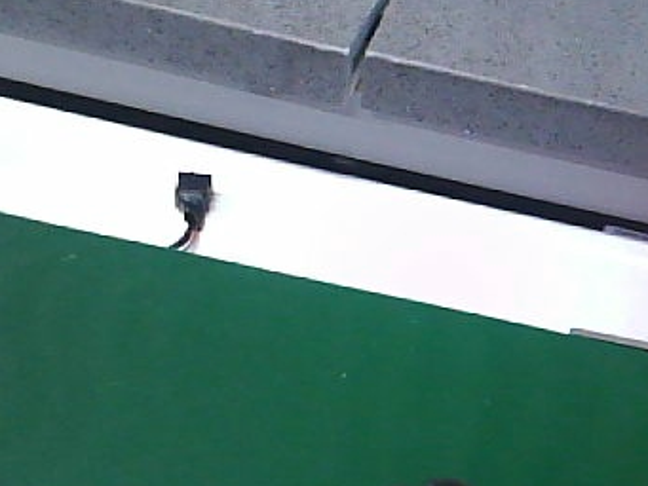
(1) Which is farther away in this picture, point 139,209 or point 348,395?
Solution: Point 139,209 sits farther back.
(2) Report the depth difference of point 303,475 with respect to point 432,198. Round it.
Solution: -25 cm, approximately.
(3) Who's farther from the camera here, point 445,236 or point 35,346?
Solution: Point 445,236 is further away.
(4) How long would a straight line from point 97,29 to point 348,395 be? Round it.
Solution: The distance is about 32 cm.
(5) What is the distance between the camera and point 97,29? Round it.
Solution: Roughly 60 cm from the viewpoint.
